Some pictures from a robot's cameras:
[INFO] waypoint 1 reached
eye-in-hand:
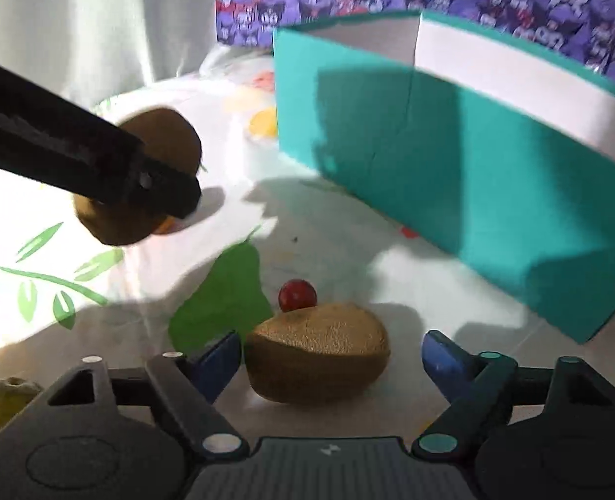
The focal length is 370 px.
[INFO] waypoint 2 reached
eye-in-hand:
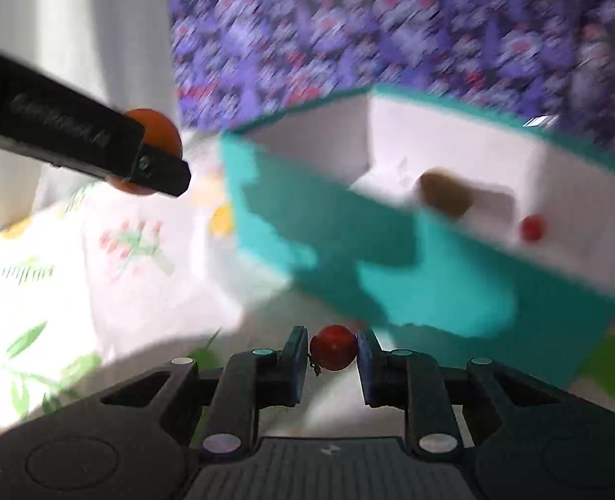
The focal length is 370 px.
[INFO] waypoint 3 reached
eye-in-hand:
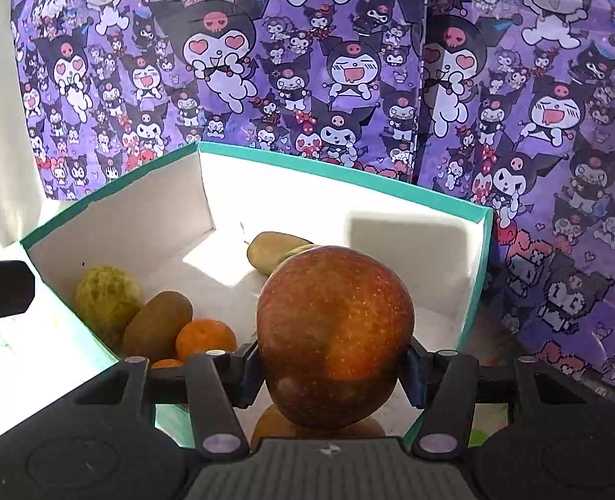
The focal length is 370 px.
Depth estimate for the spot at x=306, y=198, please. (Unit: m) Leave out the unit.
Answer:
0.317
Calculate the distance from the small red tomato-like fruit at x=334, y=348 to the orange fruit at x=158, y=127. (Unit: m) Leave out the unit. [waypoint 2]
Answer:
0.122
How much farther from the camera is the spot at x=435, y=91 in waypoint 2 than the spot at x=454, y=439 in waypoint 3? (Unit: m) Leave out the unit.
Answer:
0.303
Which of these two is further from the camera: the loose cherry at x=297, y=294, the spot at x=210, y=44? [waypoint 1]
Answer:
spot at x=210, y=44
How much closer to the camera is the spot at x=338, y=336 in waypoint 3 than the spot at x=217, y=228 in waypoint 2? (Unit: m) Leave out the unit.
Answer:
0.259
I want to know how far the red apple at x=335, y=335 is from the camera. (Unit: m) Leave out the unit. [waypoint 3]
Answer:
0.103
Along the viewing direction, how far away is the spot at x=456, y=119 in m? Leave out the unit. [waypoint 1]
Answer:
0.171
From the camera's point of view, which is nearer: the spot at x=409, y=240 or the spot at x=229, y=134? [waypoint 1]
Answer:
spot at x=409, y=240
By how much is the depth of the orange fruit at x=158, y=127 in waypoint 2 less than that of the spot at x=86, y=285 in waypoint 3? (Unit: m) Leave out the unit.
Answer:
0.108
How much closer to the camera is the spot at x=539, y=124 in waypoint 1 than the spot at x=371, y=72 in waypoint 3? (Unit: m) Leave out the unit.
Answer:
0.136
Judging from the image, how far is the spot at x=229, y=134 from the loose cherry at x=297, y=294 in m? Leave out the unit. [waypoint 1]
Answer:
0.213
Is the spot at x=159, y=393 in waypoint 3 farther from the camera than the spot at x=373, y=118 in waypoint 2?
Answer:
nope
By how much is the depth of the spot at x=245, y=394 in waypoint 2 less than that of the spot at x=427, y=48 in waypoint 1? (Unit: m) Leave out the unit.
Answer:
0.283
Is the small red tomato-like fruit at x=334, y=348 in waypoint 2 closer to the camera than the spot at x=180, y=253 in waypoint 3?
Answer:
yep
